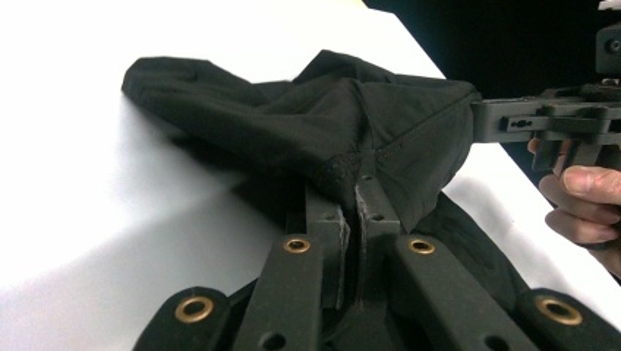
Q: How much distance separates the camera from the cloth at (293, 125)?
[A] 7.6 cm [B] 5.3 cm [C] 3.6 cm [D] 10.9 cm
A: D
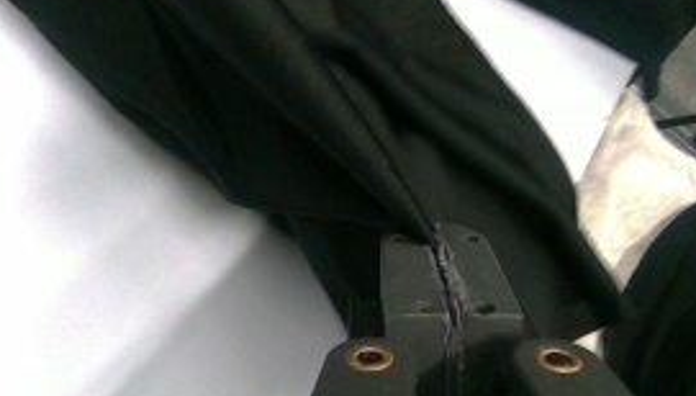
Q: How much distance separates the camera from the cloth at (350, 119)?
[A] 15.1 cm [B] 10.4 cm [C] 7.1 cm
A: B
